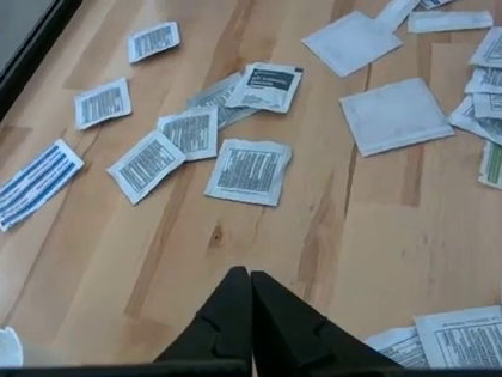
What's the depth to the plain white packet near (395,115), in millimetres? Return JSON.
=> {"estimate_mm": 284}
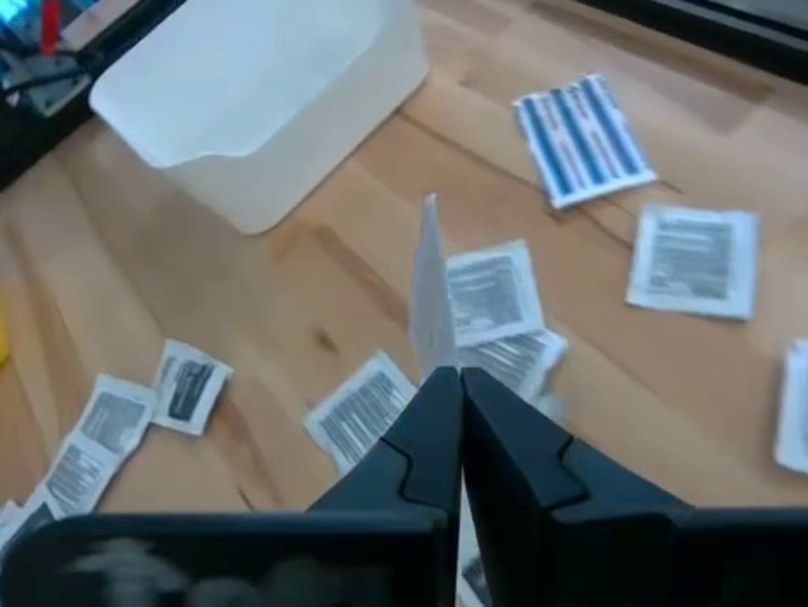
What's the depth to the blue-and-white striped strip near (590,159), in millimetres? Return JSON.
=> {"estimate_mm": 312}
